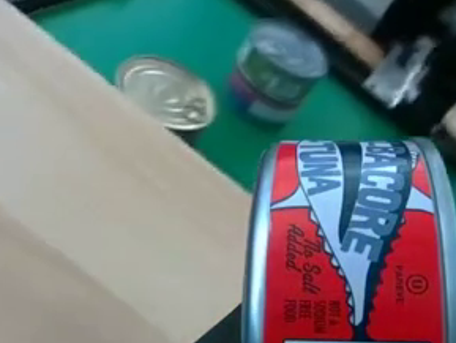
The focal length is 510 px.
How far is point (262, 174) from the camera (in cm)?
9.2
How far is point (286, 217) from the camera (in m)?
0.083
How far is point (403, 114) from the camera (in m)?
0.677
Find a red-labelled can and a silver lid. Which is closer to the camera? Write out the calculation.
Red-labelled can: pixel (354, 342), depth ≈ 7.5 cm
Silver lid: pixel (158, 82), depth ≈ 43.0 cm
Depths: 7.5 < 43.0
Closer to the camera: red-labelled can
